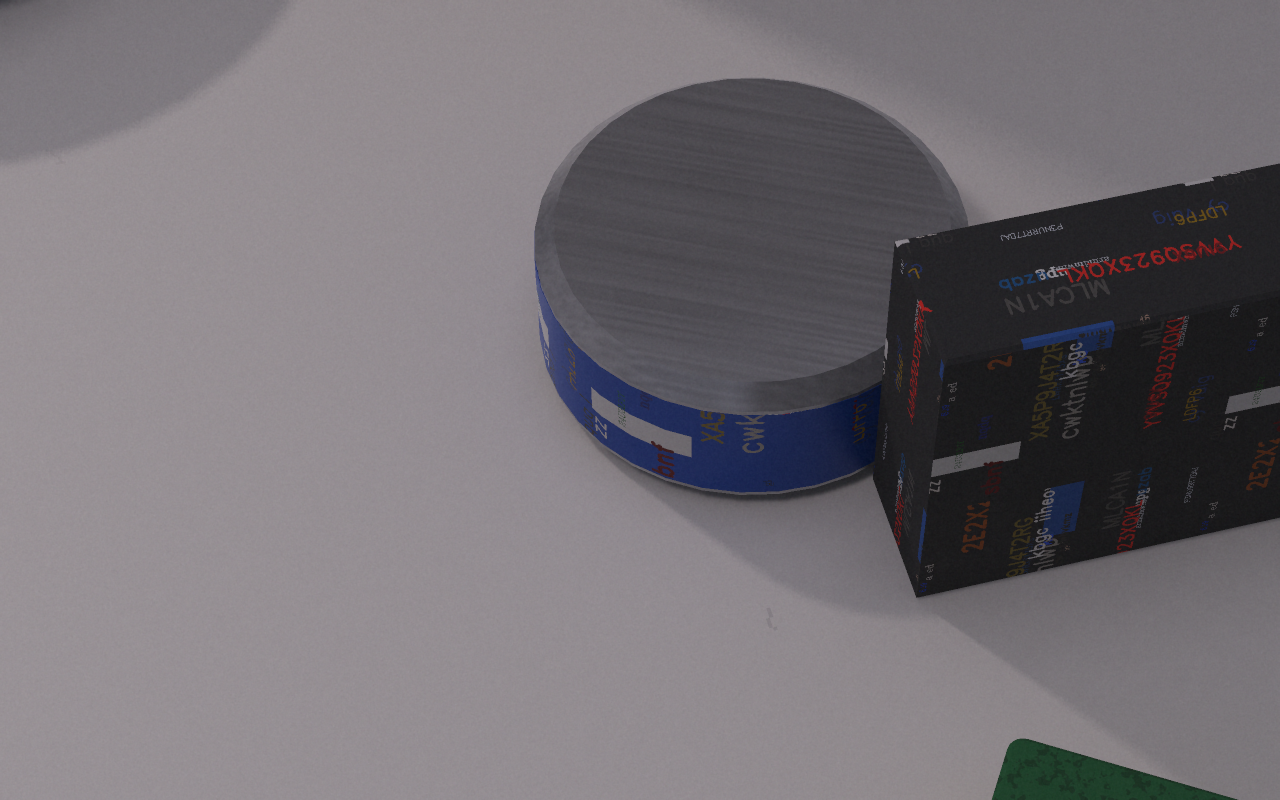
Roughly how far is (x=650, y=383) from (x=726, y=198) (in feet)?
0.149

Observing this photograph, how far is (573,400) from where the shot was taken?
54.7 centimetres

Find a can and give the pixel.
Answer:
(732, 279)

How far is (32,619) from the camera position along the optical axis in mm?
531

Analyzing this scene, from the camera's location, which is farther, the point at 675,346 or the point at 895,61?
the point at 895,61

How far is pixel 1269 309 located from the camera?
1.582 feet

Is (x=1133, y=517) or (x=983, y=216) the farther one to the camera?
(x=983, y=216)

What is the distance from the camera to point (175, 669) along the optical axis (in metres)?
0.524

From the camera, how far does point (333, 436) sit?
0.555 m

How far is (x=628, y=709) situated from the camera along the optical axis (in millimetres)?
517

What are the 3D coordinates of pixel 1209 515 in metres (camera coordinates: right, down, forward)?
(0.109, 0.022, 0.532)

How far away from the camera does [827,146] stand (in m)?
0.553

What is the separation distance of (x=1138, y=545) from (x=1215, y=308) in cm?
7.1

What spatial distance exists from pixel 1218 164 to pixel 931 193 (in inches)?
3.29

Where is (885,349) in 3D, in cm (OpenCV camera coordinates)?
(4.5, -0.9, 51.3)

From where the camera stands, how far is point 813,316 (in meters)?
0.527

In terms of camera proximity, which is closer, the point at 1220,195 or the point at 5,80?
the point at 1220,195

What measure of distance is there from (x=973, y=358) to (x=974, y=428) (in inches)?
0.81
